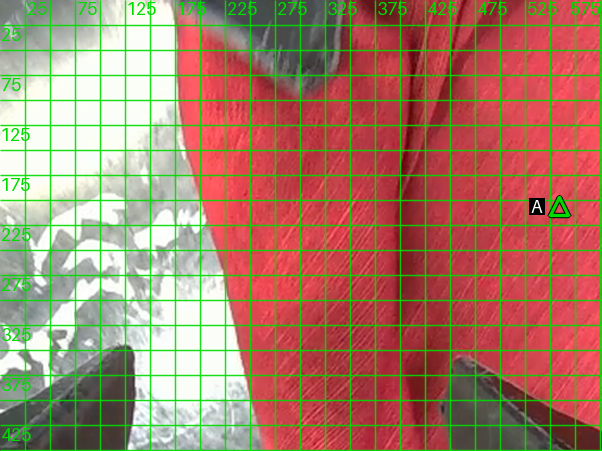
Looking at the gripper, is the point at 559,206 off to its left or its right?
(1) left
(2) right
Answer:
2
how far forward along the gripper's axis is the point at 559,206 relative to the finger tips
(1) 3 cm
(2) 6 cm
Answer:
2
